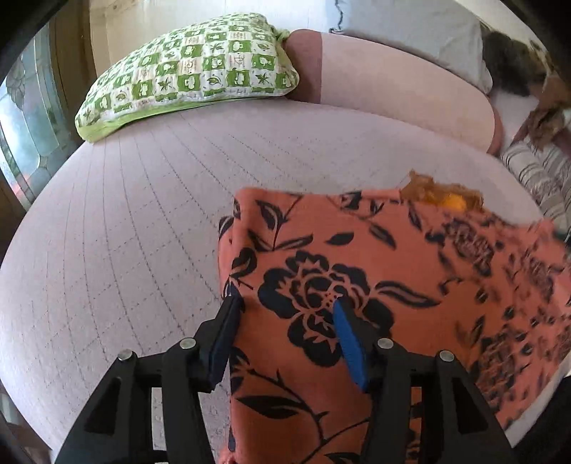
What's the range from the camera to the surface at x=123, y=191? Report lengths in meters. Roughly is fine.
0.21 m.
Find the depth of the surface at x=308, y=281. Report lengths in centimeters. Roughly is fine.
14 cm.
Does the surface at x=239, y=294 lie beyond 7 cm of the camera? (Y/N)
Y.
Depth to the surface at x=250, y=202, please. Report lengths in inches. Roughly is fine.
6 in.
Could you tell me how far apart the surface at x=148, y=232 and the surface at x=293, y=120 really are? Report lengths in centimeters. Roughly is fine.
31 cm.
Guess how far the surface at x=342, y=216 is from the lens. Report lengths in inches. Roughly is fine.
7 in.
